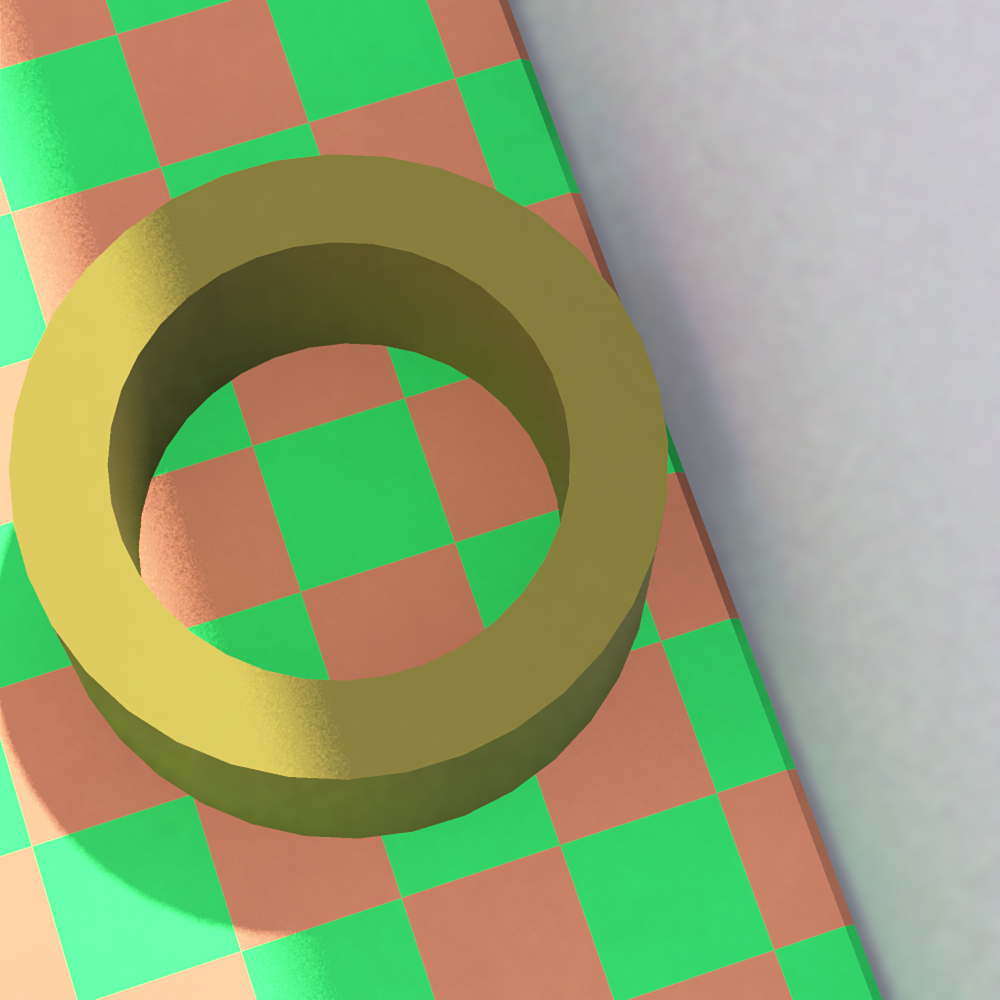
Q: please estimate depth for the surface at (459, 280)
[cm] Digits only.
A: 49.7
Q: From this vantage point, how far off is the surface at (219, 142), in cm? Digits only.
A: 55.3
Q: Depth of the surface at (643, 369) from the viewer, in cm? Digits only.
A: 48.9
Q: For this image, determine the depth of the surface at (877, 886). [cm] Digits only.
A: 49.0
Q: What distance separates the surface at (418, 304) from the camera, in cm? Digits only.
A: 51.7
